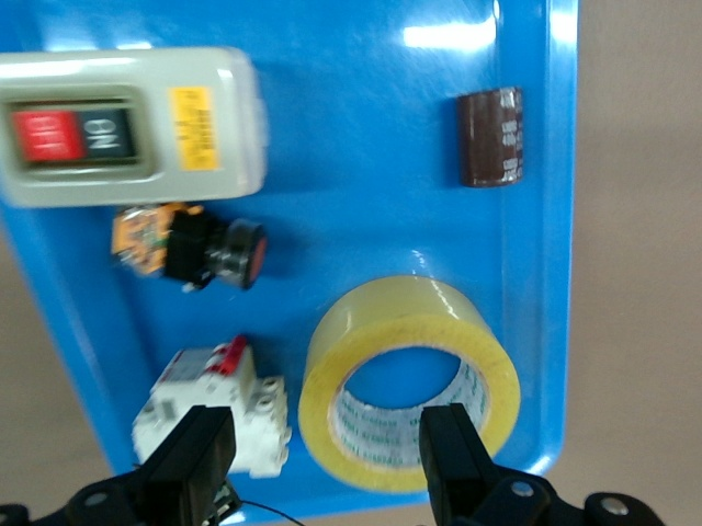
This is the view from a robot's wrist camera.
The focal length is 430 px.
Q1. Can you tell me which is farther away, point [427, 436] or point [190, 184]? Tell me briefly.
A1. Between point [190, 184] and point [427, 436], the one that lies farther from the camera is point [190, 184].

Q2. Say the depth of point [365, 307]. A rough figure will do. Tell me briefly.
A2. From the lens, point [365, 307] is about 22 cm away.

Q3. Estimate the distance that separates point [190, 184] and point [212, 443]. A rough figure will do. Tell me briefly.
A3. Straight-line distance, point [190, 184] to point [212, 443]: 10 cm.

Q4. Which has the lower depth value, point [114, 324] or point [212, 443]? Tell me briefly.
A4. Point [114, 324] and point [212, 443] differ in depth, and the closer of them is point [212, 443].

